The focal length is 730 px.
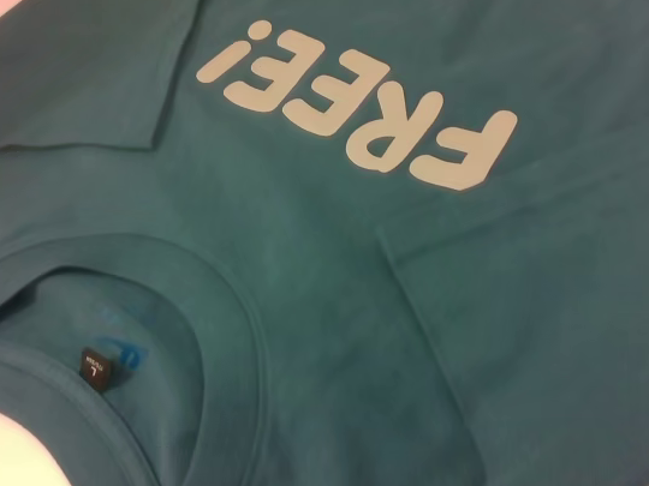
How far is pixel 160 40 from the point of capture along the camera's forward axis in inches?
16.88

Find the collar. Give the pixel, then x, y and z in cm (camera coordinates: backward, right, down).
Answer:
(240,329), at (-30.5, -3.5, 3.6)

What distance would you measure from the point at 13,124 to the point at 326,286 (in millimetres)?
230

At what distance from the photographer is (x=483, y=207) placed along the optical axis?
0.999 ft

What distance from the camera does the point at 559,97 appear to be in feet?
1.091

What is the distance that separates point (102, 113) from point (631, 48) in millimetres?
271

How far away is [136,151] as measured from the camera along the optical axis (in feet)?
1.258

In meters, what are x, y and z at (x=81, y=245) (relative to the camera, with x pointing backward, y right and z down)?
(-0.354, -0.118, 0.001)

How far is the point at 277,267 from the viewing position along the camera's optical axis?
0.319 m

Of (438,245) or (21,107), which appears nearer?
(438,245)

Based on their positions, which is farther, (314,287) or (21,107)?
(21,107)

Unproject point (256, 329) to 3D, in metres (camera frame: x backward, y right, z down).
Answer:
(-0.302, -0.028, 0.036)

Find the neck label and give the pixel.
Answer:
[95,367]

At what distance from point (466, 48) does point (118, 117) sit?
0.188 meters

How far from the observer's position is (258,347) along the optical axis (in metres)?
0.296

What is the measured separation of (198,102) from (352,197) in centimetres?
11.6

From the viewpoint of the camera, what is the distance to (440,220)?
30.5 cm

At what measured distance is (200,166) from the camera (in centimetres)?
36.6
